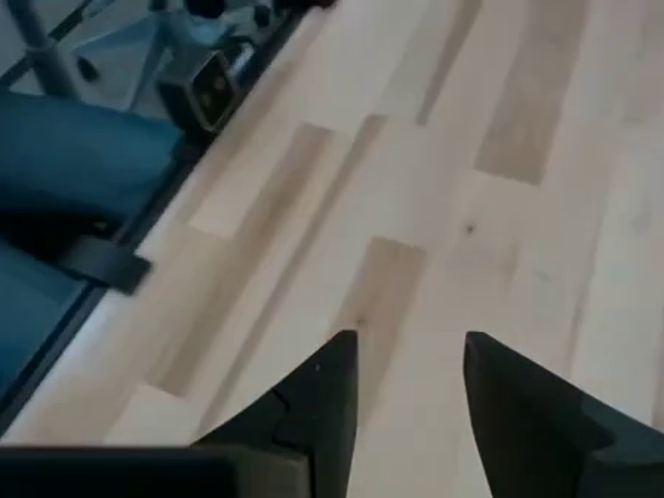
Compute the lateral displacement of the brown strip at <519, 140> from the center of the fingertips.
99 millimetres right
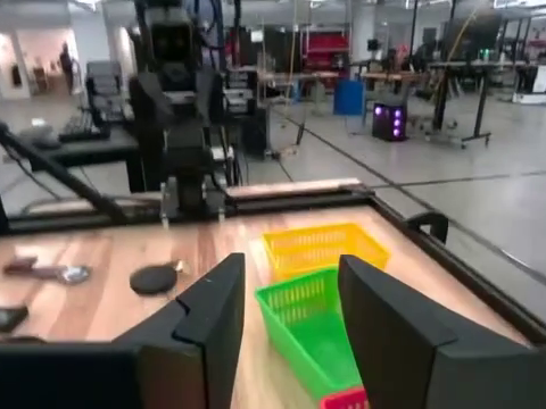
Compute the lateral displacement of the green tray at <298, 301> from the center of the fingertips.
38 millimetres right
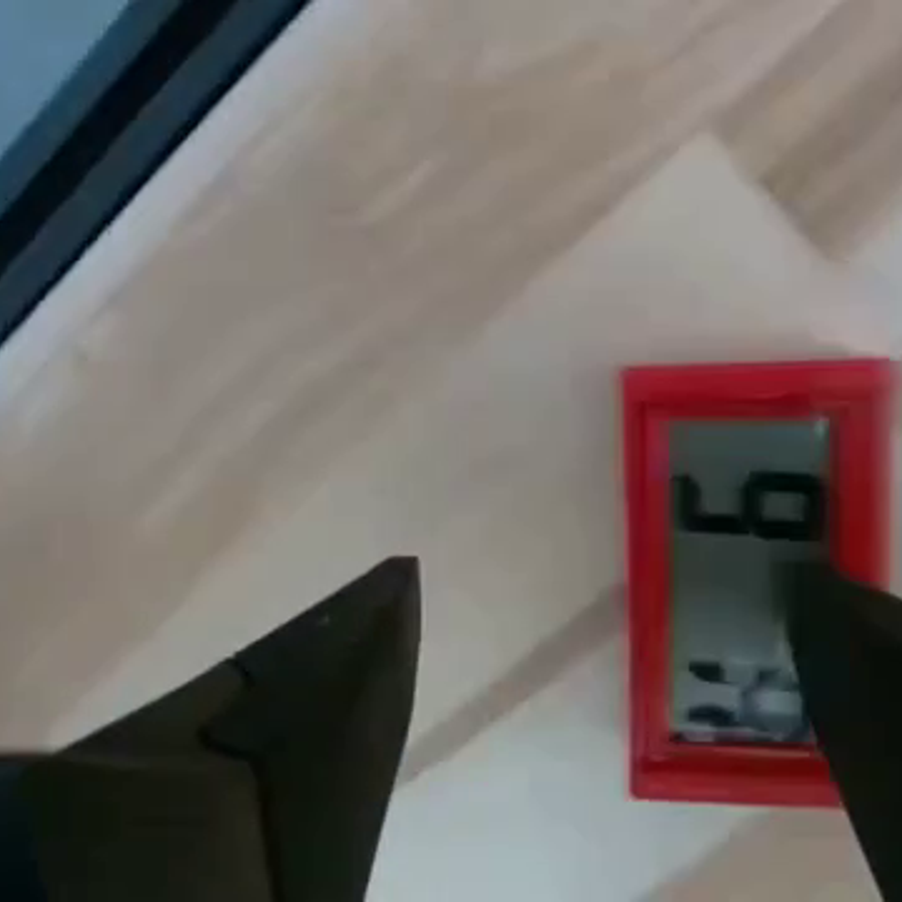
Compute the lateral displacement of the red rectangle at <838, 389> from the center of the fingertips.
32 millimetres right
